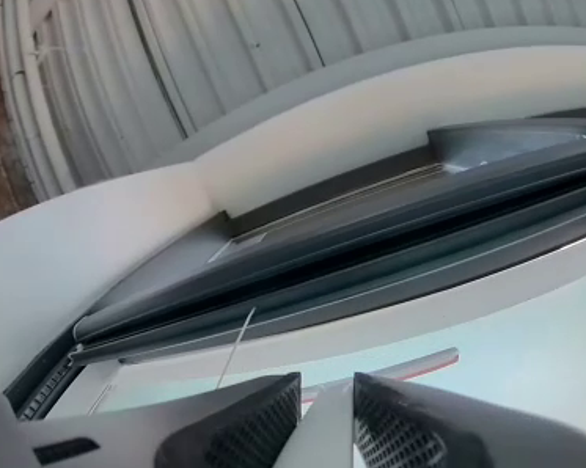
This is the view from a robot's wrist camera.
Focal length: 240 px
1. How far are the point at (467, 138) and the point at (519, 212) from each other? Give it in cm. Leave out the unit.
52.3
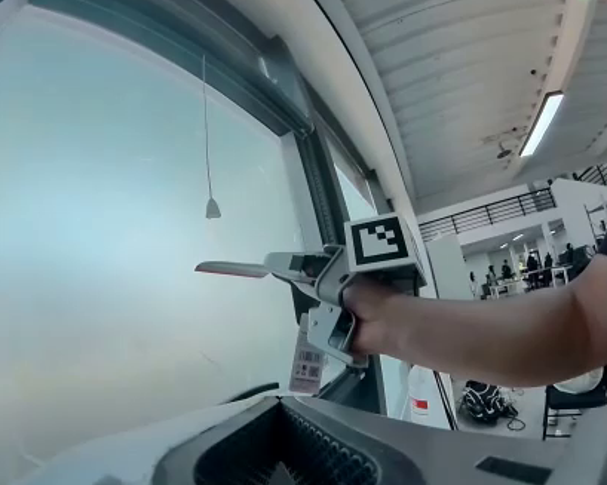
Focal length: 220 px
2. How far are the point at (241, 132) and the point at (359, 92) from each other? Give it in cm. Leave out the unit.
130.8
